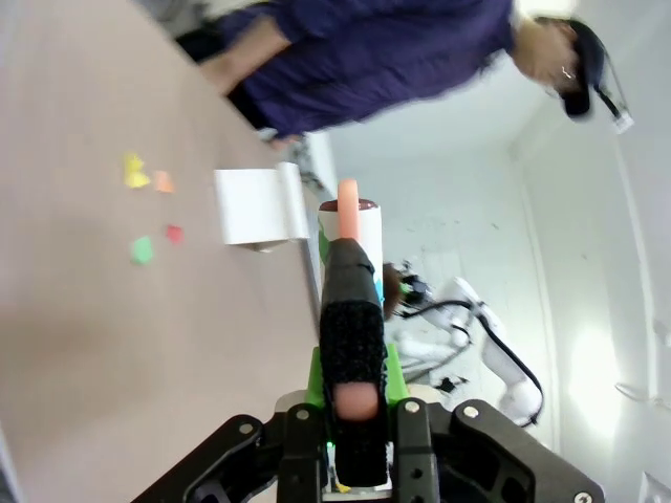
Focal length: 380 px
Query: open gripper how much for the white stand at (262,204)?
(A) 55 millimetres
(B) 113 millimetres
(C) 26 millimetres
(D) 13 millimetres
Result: (B)
